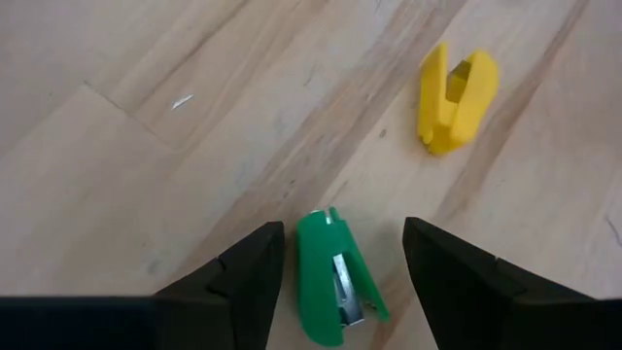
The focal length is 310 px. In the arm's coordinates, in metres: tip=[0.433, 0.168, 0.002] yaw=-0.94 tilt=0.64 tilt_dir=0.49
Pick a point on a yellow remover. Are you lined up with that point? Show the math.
Yellow remover: pixel (454, 97)
Going straight down, the gripper lands at: (342, 229)
Error right in the picture ≈ 0.041 m
Error up in the picture ≈ 0.048 m
Picture right, in the arm's axes = (cos(yaw), sin(yaw)) = (cos(-0.94), sin(-0.94)) = (0.590, -0.808)
Picture up, in the arm's axes = (-sin(yaw), cos(yaw)) = (0.808, 0.590)
Move = error right · picture right + error up · picture up = 0.041 · (0.590, -0.808) + 0.048 · (0.808, 0.590) = (0.063, -0.005) m
Target = tip + move = (0.433, 0.168) + (0.063, -0.005) = (0.496, 0.163) m
Distance to move = √(0.063² + (-0.005)²) = 0.063 m
Lined up (within 0.02 m)? 0.063 ≥ 0.02, so no
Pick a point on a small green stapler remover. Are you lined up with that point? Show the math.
Small green stapler remover: pixel (334, 277)
Going straight down, the gripper lands at: (342, 229)
Error right in the picture ≈ -0.005 m
Error up in the picture ≈ -0.015 m
Picture right, in the arm's axes = (cos(yaw), sin(yaw)) = (cos(-0.94), sin(-0.94)) = (0.590, -0.808)
Picture up, in the arm's axes = (-sin(yaw), cos(yaw)) = (0.808, 0.590)
Move = error right · picture right + error up · picture up = -0.005 · (0.590, -0.808) + (-0.015) · (0.808, 0.590) = (-0.015, -0.005) m
Target = tip + move = (0.433, 0.168) + (-0.015, -0.005) = (0.418, 0.163) m
Distance to move = √((-0.015)² + (-0.005)²) = 0.016 m
Lined up (within 0.02 m)? 0.016 < 0.02, so yes
